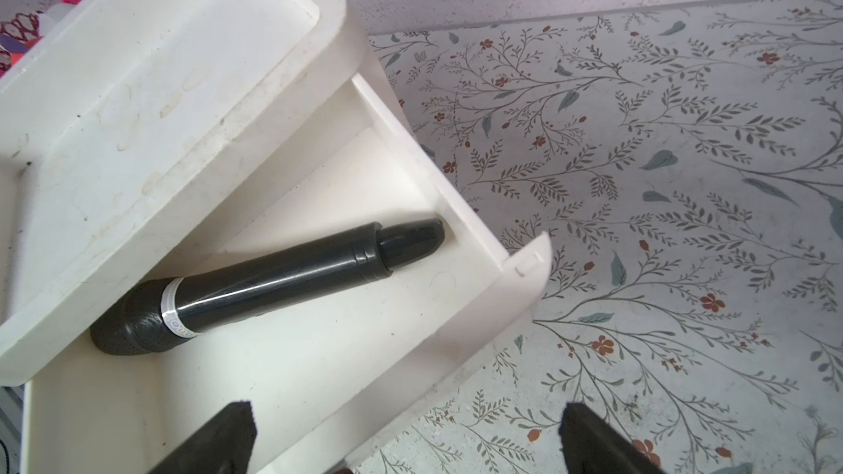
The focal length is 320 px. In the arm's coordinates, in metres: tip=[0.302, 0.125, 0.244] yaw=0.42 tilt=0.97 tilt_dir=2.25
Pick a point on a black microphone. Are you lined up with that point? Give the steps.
Black microphone: pixel (167, 311)
Spot straight below the gripper: (498, 416)
Offset right in the picture: about -0.165 m
Offset up in the picture: about 0.052 m
Picture right, in the arm's axes = (cos(yaw), sin(yaw)) = (cos(0.42), sin(0.42)) = (0.913, 0.408)
Picture up, in the arm's axes = (-sin(yaw), cos(yaw)) = (-0.408, 0.913)
Move = offset right * picture right + offset up * picture up = -0.165 * (0.913, 0.408) + 0.052 * (-0.408, 0.913) = (-0.172, -0.020) m
New position = tip + move = (0.302, 0.125) + (-0.172, -0.020) = (0.130, 0.105) m
Length of the move = sqrt((-0.172)^2 + (-0.020)^2) = 0.173 m
Lined up (within 0.02 m)? 0.173 >= 0.02, so no
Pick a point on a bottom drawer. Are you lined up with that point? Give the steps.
Bottom drawer: pixel (332, 364)
Spot straight below the gripper: (498, 416)
Offset right in the picture: about -0.074 m
Offset up in the picture: about 0.025 m
Picture right, in the arm's axes = (cos(yaw), sin(yaw)) = (cos(0.42), sin(0.42)) = (0.913, 0.408)
Picture up, in the arm's axes = (-sin(yaw), cos(yaw)) = (-0.408, 0.913)
Move = offset right * picture right + offset up * picture up = -0.074 * (0.913, 0.408) + 0.025 * (-0.408, 0.913) = (-0.078, -0.007) m
New position = tip + move = (0.302, 0.125) + (-0.078, -0.007) = (0.224, 0.118) m
Length of the move = sqrt((-0.078)^2 + (-0.007)^2) = 0.078 m
Lined up (within 0.02 m)? 0.078 >= 0.02, so no
